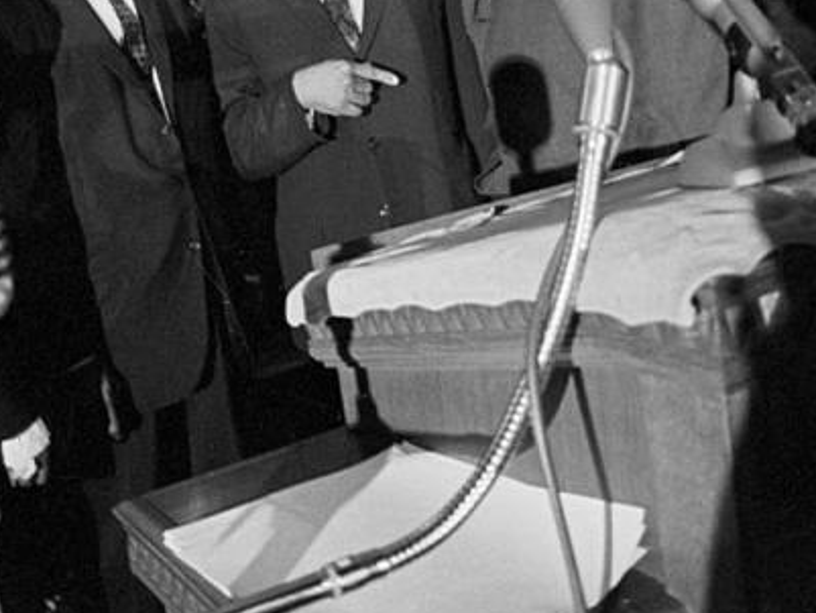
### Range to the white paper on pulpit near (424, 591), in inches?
34 inches

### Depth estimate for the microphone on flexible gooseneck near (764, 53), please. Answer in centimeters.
87 centimeters

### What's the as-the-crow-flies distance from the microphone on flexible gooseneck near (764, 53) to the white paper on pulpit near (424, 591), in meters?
0.43 meters

